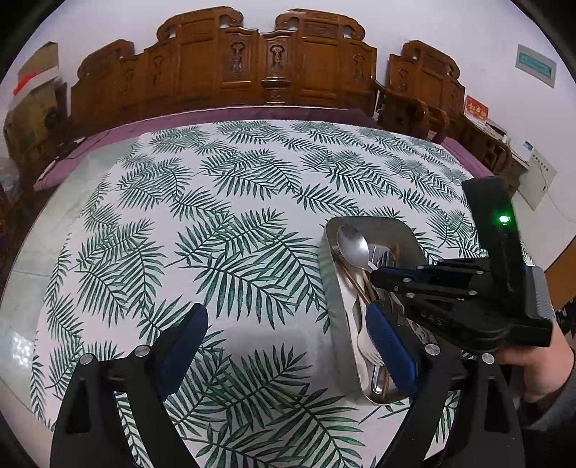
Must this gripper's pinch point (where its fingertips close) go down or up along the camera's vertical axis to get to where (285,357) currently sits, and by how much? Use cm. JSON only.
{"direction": "down", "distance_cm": 7.9}

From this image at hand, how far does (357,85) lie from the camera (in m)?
1.023

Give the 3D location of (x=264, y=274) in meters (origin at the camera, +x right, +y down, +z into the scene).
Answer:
(-0.028, 0.036, 0.266)

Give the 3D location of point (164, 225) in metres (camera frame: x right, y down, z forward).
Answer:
(-0.191, -0.030, 0.305)

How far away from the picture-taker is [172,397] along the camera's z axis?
0.162m

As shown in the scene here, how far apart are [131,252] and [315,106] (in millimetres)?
1223

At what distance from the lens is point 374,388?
180 mm

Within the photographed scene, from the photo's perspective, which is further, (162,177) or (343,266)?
(162,177)

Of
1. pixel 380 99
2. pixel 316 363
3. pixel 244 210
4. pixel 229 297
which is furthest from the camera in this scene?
pixel 380 99

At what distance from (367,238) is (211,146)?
0.407 m

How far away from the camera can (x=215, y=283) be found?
0.252 metres

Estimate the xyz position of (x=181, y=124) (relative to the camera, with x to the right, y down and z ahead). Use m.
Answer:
(-0.515, -0.585, 0.867)

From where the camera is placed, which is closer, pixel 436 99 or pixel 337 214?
pixel 337 214

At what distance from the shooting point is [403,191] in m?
0.405

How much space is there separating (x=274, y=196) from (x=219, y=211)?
0.094 metres

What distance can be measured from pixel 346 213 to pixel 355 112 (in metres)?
1.078

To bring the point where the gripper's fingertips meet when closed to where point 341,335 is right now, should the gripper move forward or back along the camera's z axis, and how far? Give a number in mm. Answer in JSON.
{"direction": "forward", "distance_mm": 62}

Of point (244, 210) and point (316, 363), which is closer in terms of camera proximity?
point (316, 363)

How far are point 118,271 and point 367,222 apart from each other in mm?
349

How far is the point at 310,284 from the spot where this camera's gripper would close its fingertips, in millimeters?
134

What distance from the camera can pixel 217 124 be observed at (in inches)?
22.34

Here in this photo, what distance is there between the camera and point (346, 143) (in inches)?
20.73

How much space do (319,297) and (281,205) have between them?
162 millimetres

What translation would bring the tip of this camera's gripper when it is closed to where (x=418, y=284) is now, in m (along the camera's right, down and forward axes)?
(0.110, -0.002, 0.030)

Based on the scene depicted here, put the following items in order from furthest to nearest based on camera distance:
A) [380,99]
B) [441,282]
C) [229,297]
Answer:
[380,99] → [229,297] → [441,282]

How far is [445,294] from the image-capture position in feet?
0.428

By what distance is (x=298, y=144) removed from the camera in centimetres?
49.2
